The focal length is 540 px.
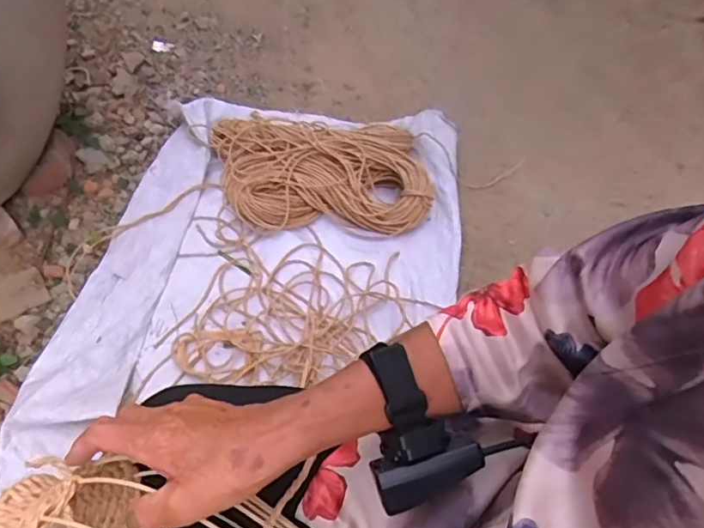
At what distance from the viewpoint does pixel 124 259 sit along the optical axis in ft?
3.431

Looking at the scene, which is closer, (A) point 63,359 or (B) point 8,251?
(A) point 63,359

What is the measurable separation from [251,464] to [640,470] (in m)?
0.201

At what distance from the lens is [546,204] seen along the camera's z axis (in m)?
1.267

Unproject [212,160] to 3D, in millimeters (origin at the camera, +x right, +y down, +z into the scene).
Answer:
(-335, -248, 1245)

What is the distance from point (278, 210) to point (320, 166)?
6.11 inches

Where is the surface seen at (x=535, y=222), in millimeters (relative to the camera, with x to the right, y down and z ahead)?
(406, -95, 1240)

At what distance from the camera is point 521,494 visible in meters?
0.303

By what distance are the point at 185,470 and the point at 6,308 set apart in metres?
0.852

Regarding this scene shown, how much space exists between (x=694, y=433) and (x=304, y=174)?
1039 mm

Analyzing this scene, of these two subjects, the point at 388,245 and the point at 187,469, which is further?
the point at 388,245

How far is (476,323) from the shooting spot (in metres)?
0.366

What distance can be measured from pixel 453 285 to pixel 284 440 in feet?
2.692

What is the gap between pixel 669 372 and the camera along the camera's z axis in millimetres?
272

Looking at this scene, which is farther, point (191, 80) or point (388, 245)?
point (191, 80)

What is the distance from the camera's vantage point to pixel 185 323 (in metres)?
1.001

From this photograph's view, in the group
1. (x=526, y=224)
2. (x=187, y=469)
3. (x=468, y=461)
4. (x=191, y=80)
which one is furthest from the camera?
(x=191, y=80)

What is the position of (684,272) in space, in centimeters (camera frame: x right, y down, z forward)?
(16.4, 0.3, 28.5)

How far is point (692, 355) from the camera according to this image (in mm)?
264

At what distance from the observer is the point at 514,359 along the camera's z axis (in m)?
0.362

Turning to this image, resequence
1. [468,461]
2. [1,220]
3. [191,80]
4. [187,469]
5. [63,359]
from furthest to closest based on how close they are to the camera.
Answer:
[191,80] → [1,220] → [63,359] → [468,461] → [187,469]

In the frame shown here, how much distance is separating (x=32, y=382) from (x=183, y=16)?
1301 mm

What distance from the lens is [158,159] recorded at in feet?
3.976
